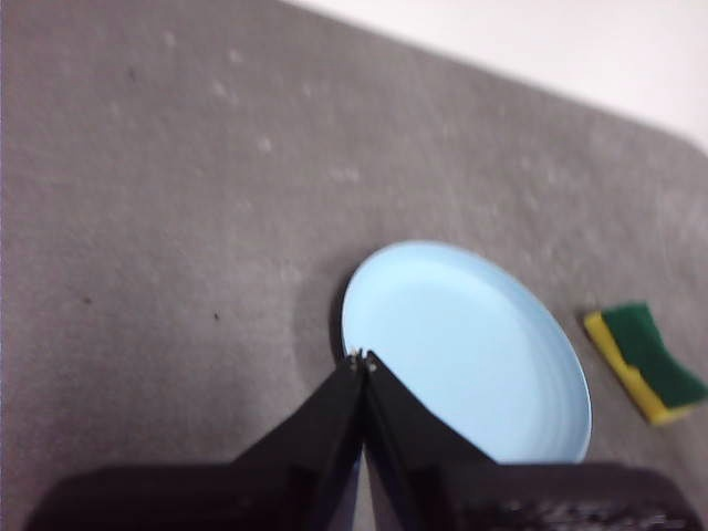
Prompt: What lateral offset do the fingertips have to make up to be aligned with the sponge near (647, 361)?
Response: I'd say 9.7 in right.

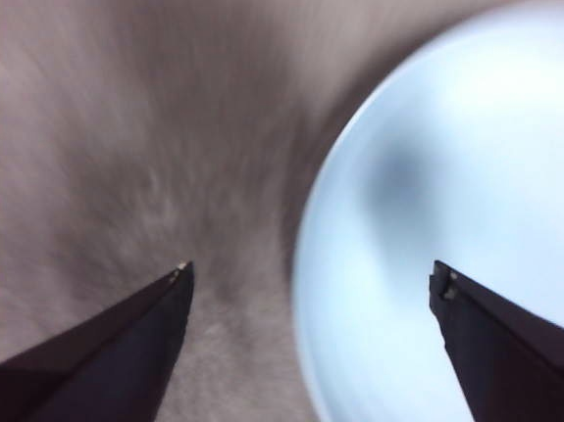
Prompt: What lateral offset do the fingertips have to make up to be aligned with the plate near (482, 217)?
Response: I'd say 2.8 in right.

